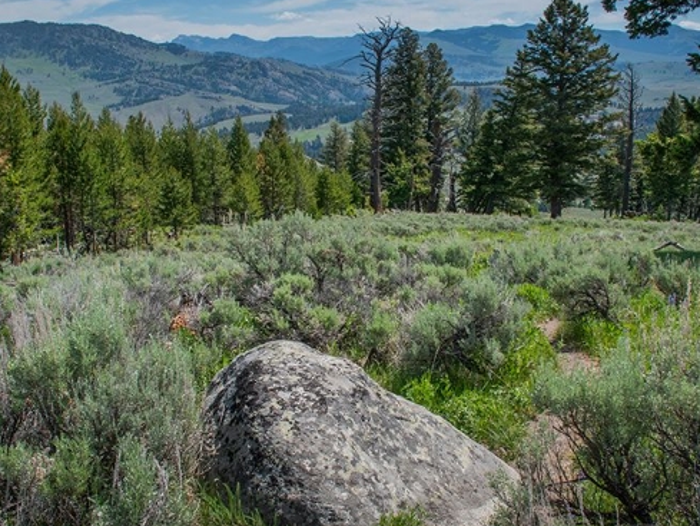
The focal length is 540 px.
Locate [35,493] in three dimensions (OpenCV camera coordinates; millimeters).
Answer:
(-1423, 1042, 2374)

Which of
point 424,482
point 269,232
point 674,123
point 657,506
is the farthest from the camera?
point 674,123

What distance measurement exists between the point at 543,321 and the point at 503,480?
489 centimetres

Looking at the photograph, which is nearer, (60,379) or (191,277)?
(60,379)

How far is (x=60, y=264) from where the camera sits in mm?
14920

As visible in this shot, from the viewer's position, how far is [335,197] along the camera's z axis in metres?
67.0

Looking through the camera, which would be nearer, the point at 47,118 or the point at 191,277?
the point at 191,277

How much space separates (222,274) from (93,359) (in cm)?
449

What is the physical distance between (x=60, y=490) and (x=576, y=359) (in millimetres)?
5053

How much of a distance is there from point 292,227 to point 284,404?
16.3 ft

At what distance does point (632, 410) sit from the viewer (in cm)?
270

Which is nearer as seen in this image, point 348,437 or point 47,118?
point 348,437

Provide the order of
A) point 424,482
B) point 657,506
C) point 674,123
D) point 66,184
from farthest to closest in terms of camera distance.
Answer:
1. point 674,123
2. point 66,184
3. point 424,482
4. point 657,506

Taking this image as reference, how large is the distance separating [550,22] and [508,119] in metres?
9.41

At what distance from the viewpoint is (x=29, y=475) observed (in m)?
2.41

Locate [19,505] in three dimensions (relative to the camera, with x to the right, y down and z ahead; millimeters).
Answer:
(-1370, 1003, 2173)

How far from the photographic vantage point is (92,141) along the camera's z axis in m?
48.8

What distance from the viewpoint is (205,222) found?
70490mm

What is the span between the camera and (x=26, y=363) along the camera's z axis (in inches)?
120

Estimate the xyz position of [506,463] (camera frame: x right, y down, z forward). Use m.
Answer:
(1.13, 1.45, 3.84)

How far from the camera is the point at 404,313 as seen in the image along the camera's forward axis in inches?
245

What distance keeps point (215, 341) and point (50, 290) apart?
278 cm

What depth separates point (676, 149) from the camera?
14.5 m
